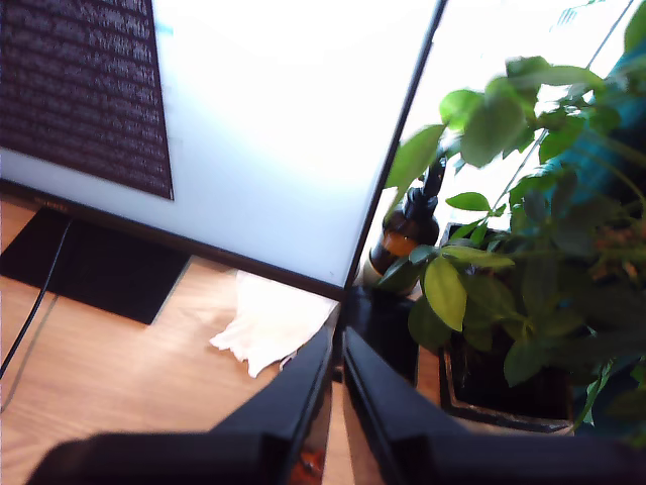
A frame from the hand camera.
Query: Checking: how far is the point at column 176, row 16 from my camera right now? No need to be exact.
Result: About 10 in from the camera.
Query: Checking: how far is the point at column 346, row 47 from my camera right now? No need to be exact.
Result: About 10 in from the camera.
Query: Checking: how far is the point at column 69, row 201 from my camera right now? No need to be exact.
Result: About 16 in from the camera.
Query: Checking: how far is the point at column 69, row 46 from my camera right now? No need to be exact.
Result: About 11 in from the camera.
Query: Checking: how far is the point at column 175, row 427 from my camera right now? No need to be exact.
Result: About 17 in from the camera.
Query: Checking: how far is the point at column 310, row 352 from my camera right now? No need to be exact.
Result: About 4 in from the camera.
